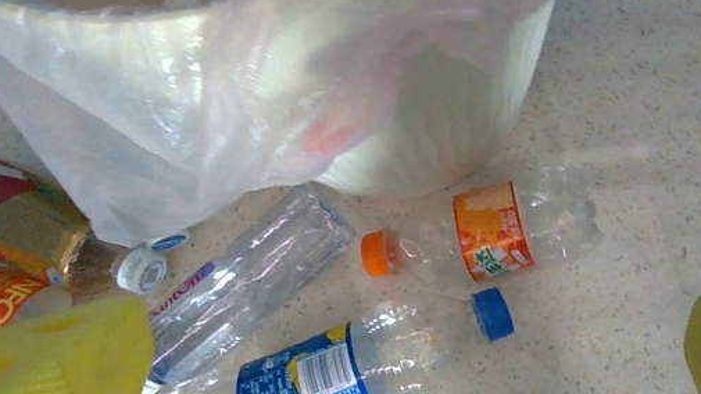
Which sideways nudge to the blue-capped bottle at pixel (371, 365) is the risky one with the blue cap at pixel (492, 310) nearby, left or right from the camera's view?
Right
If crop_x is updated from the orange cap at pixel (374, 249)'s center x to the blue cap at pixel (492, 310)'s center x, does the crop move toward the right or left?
Right
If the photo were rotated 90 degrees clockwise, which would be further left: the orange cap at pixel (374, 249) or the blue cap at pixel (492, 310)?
The blue cap
